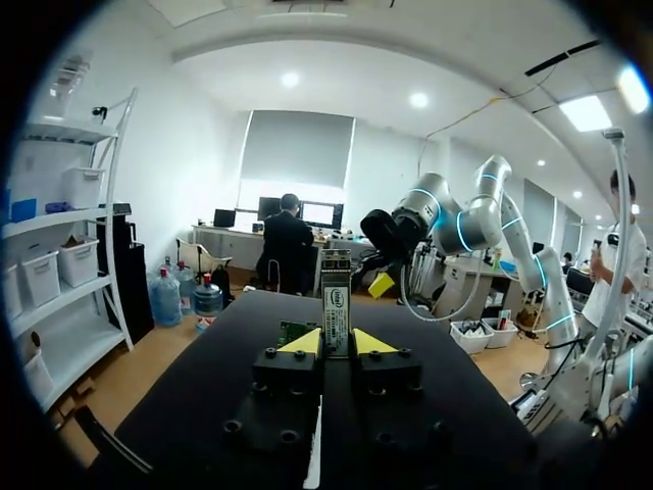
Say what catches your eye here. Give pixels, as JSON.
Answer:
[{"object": "optical module", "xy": [336, 301]}]

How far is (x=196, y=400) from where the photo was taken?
0.751 feet

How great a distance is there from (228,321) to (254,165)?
294.2cm

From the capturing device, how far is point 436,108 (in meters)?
2.00

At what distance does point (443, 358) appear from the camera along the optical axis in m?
0.45

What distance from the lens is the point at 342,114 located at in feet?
9.04

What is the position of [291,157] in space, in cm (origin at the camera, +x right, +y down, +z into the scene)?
(-66.1, -133.9, 288.0)

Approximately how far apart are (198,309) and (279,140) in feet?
8.38

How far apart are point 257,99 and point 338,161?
5.017 ft

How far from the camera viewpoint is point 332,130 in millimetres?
2819

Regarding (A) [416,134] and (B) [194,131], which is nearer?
(B) [194,131]

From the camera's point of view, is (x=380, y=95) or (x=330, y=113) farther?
(x=330, y=113)

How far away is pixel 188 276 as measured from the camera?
1.64 metres

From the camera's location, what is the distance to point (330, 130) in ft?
9.24

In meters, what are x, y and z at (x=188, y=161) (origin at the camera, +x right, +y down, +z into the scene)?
(-1.807, -1.070, 1.995)

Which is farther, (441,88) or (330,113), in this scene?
(330,113)

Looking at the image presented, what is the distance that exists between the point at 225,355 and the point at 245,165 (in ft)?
10.32

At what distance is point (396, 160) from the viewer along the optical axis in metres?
2.95
